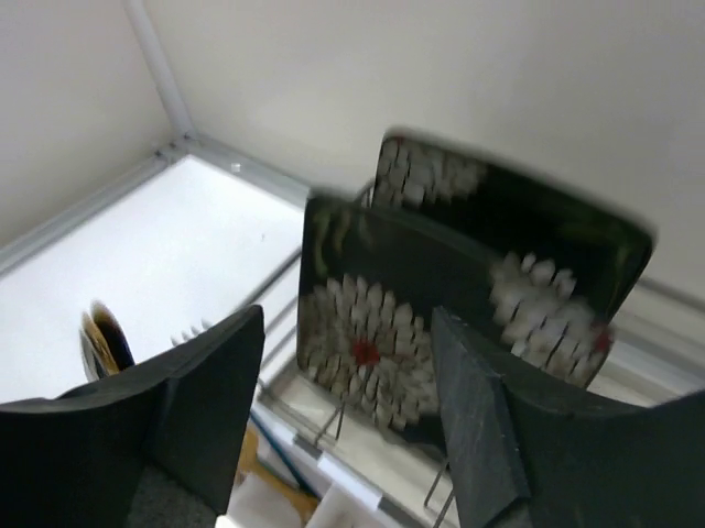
1. Find the depth of the spot at pixel 503,492.
a: 15.9 centimetres
b: 7.3 centimetres
c: 10.8 centimetres
d: 5.0 centimetres
b
2. From where this photo was taken, how far away is the spot at pixel 23,64?
a: 24.8 centimetres
b: 114.6 centimetres
c: 53.3 centimetres
d: 11.6 centimetres
c
3. Is the spot at pixel 35,300 farther from the camera than the spot at pixel 137,44?
a: No
b: Yes
a
4. Tell me the distance from the viewpoint to the spot at pixel 332,376.
a: 36.7 centimetres
b: 10.8 centimetres
c: 19.9 centimetres
d: 67.8 centimetres
a
5. What's the z-distance of the spot at pixel 360,75 from the camera?
a: 97.6 centimetres
b: 45.0 centimetres
b
6. Quick one: depth of the spot at pixel 586,341?
a: 36.2 centimetres
b: 21.9 centimetres
c: 13.3 centimetres
b
7. distance the spot at pixel 23,64 and the spot at pixel 137,44
a: 15.5 centimetres
b: 26.0 centimetres
c: 9.3 centimetres
a
8. How far is the spot at pixel 35,300 away from the spot at pixel 586,341?
a: 57.1 centimetres
b: 121.8 centimetres
a
